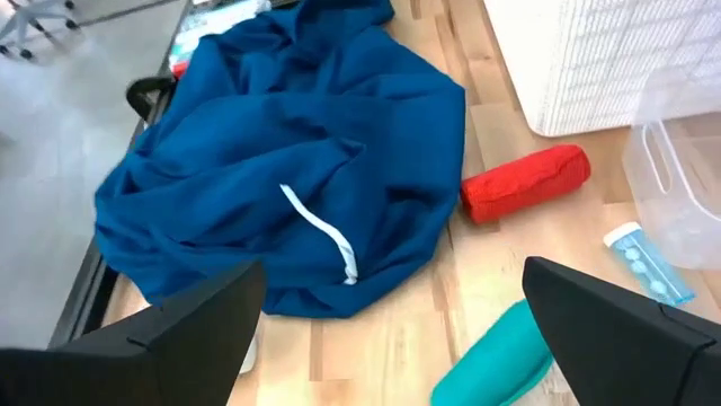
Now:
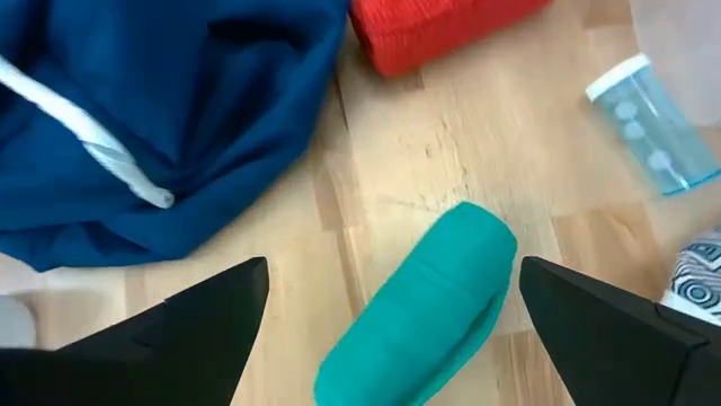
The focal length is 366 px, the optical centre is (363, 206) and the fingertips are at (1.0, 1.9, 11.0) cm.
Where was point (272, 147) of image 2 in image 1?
[410, 257]
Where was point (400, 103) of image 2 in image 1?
[486, 240]
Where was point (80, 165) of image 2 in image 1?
[320, 255]
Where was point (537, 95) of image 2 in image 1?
[574, 240]
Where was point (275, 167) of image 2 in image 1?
[410, 269]
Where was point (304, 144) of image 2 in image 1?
[430, 257]
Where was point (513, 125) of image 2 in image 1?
[558, 258]
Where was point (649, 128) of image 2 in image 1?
[648, 266]
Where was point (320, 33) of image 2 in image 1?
[443, 198]
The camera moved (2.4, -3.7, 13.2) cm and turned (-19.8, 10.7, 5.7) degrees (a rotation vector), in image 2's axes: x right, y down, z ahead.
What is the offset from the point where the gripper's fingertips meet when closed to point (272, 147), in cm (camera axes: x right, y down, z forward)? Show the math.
In image 1: (410, 257)
Lens distortion: small
Corrected for the turn = (410, 257) rotated by (19.8, -10.7, -5.7) degrees = (339, 127)
Disparity in x = 339 − 272 = 67 px
Pixels from centre = 339 − 363 = -24 px
Depth = (focal length × move right − pixels from centre × move ahead) / disparity = (366 × 2.4 − (-24) × 13.2) / 67 = (878.4 − (-316.8)) / 67 = 1195.2 / 67 = 17.8 cm
Right of the camera = (x − centre x) × depth / focal length = (272 − 363) × 17.8 / 366 = -4.4 cm
Down from the camera = (y − centre y) × depth / focal length = (147 − 206) × 17.8 / 366 = -2.9 cm
From the fingertips = (right, down, depth) − fingertips = (-4.4, -2.9, 17.8) − (1.0, 1.9, 11.0) = (-5.4, -4.8, 6.8) cm
Would closing now pinch that exact spot? no
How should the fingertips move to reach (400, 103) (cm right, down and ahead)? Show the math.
In image 1: (486, 240)
Lens distortion: small
Corrected for the turn = (486, 240) rotated by (19.8, -10.7, -5.7) degrees = (412, 103)
Disparity in x = 412 − 400 = 12 px
Pixels from centre = 412 − 363 = 49 px
Depth = (focal length × move right − pixels from centre × move ahead) / disparity = (366 × 2.4 − 49 × 13.2) / 12 = (878.4 − 646.8) / 12 = 231.6 / 12 = 19.3 cm
Right of the camera = (x − centre x) × depth / focal length = (400 − 363) × 19.3 / 366 = 2.0 cm
Down from the camera = (y − centre y) × depth / focal length = (103 − 206) × 19.3 / 366 = -5.4 cm
From the fingertips = (right, down, depth) − fingertips = (2.0, -5.4, 19.3) − (1.0, 1.9, 11.0) = (1.0, -7.3, 8.3) cm
Would closing now pinch that exact spot? no
